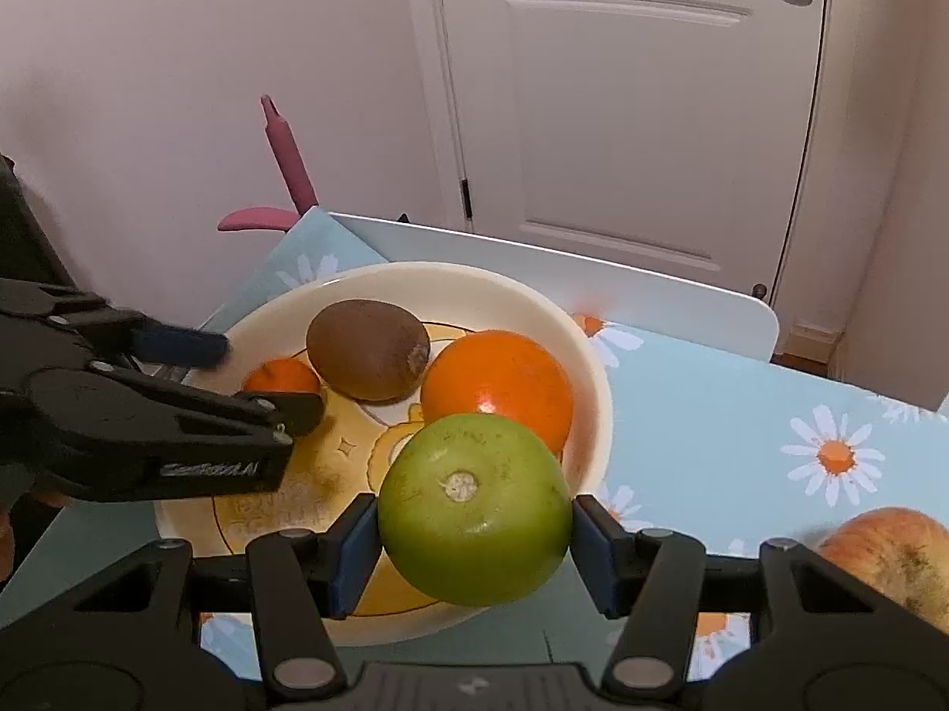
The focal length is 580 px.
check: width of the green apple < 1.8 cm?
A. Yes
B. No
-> B. No
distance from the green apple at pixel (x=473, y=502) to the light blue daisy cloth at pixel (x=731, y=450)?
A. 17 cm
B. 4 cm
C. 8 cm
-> A. 17 cm
